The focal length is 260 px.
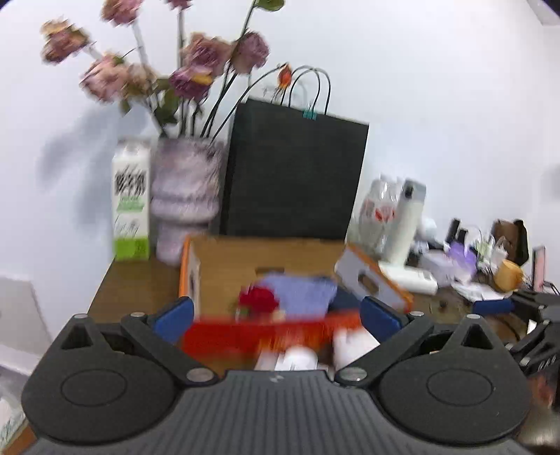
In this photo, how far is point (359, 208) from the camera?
689 mm

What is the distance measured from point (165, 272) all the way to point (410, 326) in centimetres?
45.3

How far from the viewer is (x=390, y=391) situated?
0.164 ft

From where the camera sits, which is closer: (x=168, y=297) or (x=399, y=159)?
(x=168, y=297)

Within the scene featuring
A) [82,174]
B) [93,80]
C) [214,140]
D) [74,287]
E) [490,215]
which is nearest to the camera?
[93,80]

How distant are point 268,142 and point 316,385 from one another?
451mm

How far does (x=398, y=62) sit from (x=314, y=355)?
726 mm

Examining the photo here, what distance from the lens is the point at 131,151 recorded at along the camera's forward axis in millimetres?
405

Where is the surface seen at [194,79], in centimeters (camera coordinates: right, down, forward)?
(-11.1, -20.5, 29.0)

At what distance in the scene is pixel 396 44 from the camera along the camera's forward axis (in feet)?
1.72

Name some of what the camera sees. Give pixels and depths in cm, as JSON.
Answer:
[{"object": "green-white carton", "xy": [131, 200], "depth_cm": 42.6}, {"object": "lilac cloth", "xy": [301, 292], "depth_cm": 42.2}, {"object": "red flower", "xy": [257, 299], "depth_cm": 35.1}, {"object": "black paper bag", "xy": [294, 179], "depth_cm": 49.3}, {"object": "open cardboard box", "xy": [224, 266], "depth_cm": 49.5}]

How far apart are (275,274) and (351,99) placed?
0.45 meters

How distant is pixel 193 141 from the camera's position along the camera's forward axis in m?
0.40

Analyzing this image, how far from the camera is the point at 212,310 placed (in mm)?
383

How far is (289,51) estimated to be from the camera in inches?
19.06

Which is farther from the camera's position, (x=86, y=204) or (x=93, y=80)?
(x=86, y=204)

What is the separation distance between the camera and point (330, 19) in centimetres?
46.6

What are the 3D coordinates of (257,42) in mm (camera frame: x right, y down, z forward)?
(-31, -287, 313)
